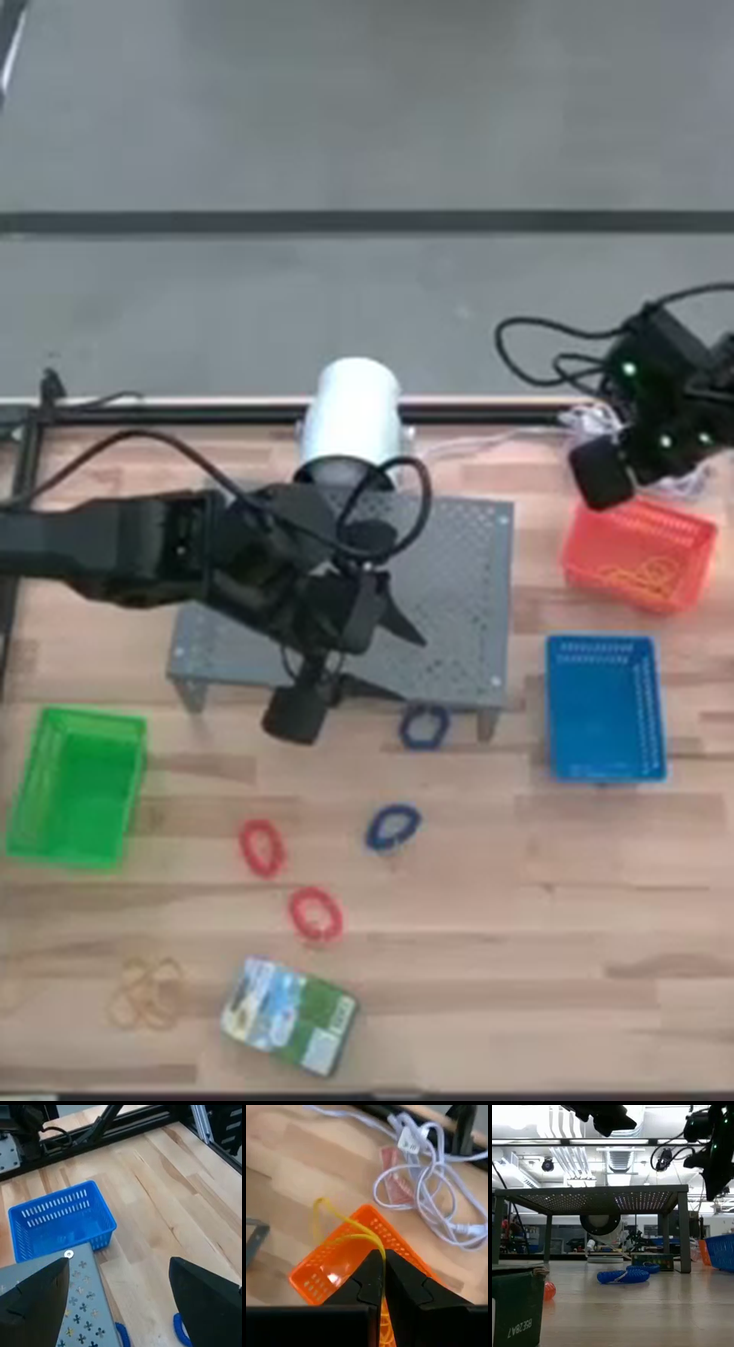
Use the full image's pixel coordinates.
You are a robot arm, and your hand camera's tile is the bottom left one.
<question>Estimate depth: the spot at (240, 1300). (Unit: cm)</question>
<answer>6.9 cm.</answer>
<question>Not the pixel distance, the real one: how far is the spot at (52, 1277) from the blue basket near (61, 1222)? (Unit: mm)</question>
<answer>351 mm.</answer>
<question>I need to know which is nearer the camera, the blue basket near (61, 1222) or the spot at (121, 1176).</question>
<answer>The blue basket near (61, 1222).</answer>
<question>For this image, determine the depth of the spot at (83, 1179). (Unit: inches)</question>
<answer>19.3 in.</answer>
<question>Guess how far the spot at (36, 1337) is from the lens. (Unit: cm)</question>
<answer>6.3 cm.</answer>
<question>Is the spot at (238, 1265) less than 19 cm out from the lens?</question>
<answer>No.</answer>
